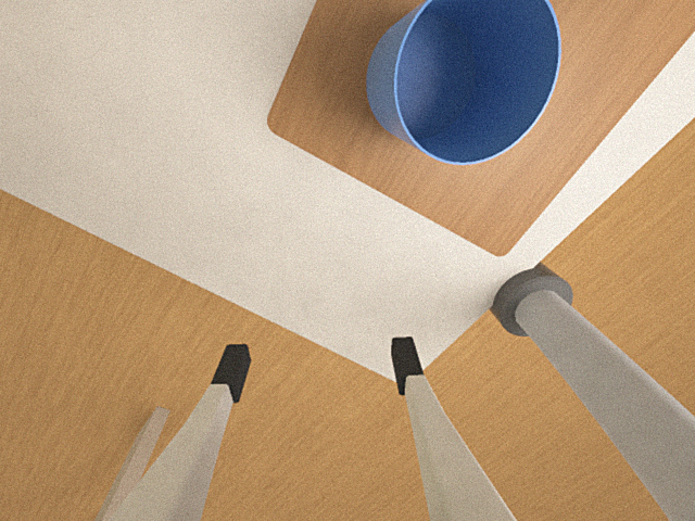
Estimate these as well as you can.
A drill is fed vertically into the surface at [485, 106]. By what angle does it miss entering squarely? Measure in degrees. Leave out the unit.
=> 90
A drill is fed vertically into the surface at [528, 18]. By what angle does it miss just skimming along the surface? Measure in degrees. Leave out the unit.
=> 0
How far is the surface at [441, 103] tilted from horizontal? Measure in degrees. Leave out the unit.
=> 0
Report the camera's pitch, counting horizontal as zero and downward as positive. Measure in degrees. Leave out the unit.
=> 62
